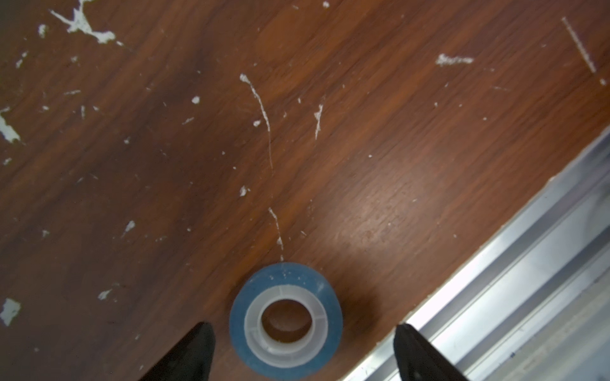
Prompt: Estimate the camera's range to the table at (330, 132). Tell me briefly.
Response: Approximately 10.3 cm.

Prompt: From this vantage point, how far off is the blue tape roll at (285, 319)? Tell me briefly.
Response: About 10.8 cm.

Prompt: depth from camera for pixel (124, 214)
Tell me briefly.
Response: Approximately 10.1 cm.

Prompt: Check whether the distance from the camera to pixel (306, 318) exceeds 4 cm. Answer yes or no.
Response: yes

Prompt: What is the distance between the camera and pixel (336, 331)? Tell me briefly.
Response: The camera is 10.2 cm from pixel (336, 331).

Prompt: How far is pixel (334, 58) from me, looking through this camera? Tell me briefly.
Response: 10.0 cm.

